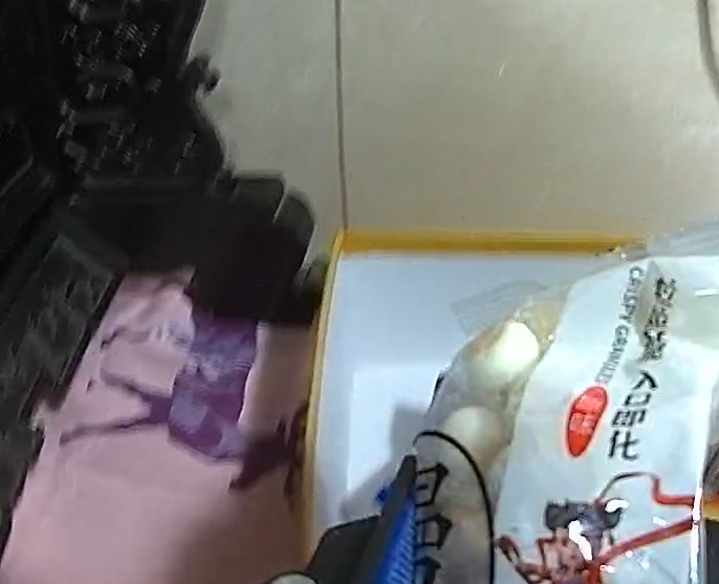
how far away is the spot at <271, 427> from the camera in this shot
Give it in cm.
43.6 cm
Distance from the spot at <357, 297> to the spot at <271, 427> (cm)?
10.8 cm
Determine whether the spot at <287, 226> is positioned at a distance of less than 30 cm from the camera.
nope
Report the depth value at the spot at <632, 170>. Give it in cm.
46.7 cm
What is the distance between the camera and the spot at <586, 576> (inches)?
2.9 in
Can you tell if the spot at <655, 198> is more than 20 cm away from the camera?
yep
